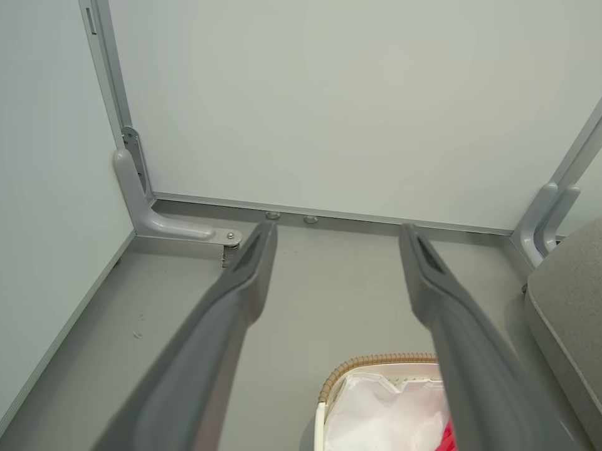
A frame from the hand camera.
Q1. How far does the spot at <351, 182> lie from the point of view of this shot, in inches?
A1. approx. 29.1 inches

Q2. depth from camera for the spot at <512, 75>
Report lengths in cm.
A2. approx. 57.0 centimeters

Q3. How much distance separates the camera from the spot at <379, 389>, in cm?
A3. approx. 42.1 centimeters

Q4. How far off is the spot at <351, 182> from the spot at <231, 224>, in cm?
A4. approx. 34.1 centimeters

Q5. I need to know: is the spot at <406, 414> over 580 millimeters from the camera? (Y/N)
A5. N

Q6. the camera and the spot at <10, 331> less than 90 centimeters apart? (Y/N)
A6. Y

